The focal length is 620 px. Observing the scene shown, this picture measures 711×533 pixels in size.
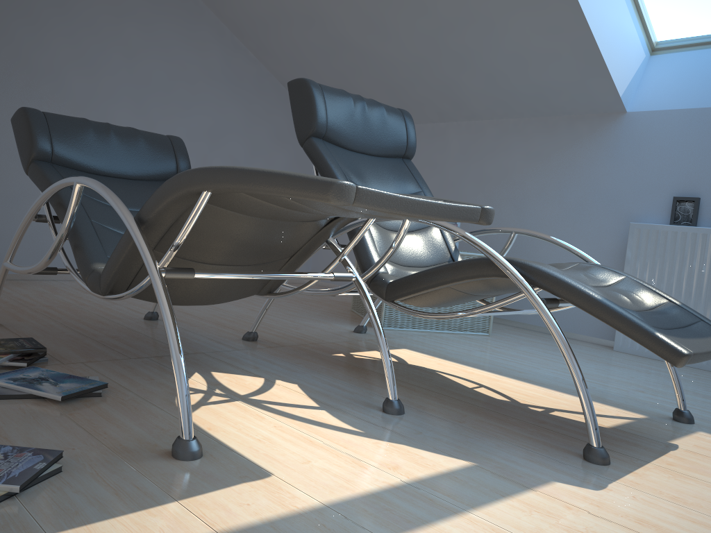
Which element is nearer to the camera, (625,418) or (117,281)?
(117,281)

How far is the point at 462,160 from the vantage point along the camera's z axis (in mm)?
4803

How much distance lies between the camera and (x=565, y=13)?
11.3 feet

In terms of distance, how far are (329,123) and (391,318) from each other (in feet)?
4.51

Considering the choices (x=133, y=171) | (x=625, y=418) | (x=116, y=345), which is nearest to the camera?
(x=625, y=418)

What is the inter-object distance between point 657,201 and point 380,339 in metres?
2.53

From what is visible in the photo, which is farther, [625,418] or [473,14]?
[473,14]

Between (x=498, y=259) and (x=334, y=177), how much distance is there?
0.93m

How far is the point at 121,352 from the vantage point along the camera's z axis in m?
2.47

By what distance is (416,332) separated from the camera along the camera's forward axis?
375 centimetres

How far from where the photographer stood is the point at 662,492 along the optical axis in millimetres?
1584

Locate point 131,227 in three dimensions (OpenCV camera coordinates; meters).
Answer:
(-0.63, -0.11, 1.72)

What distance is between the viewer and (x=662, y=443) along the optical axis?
79.1 inches

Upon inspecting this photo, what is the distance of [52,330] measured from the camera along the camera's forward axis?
2.75m

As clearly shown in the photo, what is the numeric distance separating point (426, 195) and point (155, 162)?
1.31 m

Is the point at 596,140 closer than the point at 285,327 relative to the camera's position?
No

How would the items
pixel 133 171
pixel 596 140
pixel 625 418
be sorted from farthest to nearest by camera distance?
pixel 596 140 > pixel 133 171 > pixel 625 418

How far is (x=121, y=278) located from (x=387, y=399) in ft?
3.08

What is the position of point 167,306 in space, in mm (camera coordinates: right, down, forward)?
(-484, 103, 1586)

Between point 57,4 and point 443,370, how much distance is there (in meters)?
3.58

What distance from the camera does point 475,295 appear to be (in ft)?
8.11

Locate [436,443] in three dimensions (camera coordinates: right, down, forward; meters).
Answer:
(0.23, 0.51, 1.78)

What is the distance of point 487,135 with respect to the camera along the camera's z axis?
4.66m
